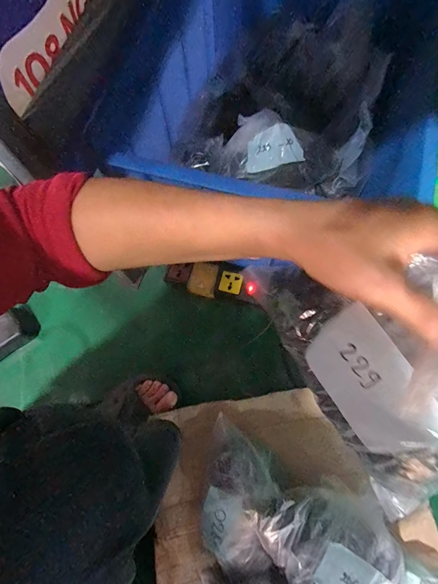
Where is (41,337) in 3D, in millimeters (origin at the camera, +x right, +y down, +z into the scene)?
(-356, 91, 607)

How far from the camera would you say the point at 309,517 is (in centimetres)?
42.5

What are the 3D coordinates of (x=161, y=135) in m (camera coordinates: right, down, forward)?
(-0.100, -0.273, 0.528)

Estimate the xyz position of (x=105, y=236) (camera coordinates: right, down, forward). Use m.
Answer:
(-0.078, -0.038, 0.208)

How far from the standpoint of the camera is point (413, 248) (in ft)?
0.54

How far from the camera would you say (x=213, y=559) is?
48.8 cm

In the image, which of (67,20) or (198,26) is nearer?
(67,20)

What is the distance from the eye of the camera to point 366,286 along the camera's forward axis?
16.1cm

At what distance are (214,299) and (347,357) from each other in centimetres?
41.2

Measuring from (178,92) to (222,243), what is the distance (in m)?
0.51

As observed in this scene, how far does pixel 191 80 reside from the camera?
58.6 cm

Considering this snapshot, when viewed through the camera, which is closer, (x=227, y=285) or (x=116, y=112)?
(x=116, y=112)

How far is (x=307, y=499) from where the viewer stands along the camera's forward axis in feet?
1.43

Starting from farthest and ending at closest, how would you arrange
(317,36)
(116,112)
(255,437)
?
1. (317,36)
2. (255,437)
3. (116,112)

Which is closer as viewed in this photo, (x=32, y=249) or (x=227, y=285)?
(x=32, y=249)

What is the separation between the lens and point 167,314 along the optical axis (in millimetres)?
605

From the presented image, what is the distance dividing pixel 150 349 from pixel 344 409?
0.46 metres

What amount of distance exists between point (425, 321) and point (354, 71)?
2.098ft

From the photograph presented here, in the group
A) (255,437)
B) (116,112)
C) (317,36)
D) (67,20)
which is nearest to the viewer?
(67,20)

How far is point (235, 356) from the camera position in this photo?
22.43 inches

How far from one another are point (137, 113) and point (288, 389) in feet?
1.68

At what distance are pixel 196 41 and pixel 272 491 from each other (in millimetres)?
799

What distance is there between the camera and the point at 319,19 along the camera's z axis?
1.942 feet
